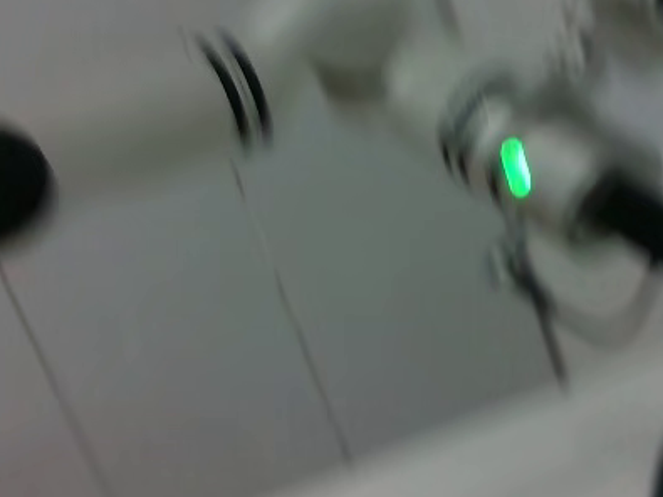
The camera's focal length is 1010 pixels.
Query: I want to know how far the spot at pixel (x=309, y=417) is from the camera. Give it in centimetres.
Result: 143.6 cm.
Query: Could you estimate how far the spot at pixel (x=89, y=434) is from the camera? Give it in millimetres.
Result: I'd estimate 1418 mm.
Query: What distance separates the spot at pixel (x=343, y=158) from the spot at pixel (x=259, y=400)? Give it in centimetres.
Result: About 35.8 cm apart.
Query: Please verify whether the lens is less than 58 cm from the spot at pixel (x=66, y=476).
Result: nope
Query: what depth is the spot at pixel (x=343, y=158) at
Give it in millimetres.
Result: That's 1407 mm.
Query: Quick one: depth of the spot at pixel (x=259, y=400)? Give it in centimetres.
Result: Looks like 142.9 cm.
